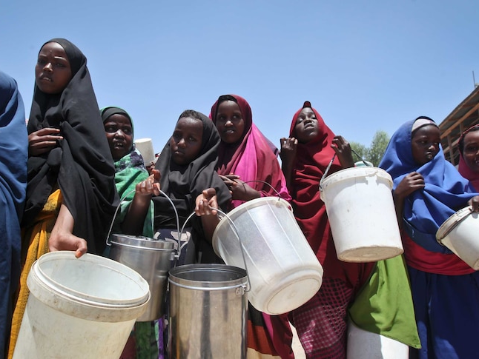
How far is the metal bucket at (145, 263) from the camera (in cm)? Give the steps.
Edge pixels: (141, 236), (141, 322)
Physical span ≈ 38.9 cm
Apparent span = 322 − 236 = 86 px
Focal length ≈ 340 px
Depth = focal length × physical span / apparent span = 340 × 38.9 / 86 = 153.8 cm
